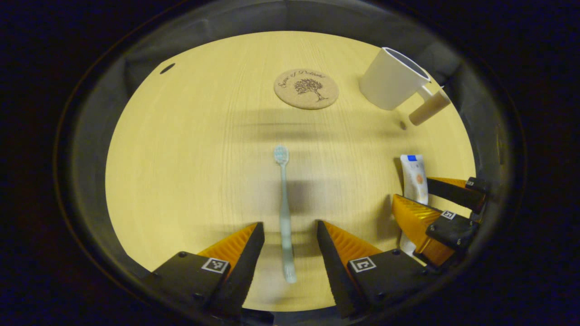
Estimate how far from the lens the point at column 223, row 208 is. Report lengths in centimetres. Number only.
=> 14.5
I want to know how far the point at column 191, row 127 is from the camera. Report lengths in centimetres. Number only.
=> 16.3
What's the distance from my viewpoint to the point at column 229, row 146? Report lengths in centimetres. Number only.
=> 15.9
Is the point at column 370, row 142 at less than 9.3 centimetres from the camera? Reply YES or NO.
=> NO
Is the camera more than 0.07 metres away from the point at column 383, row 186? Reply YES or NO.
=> YES
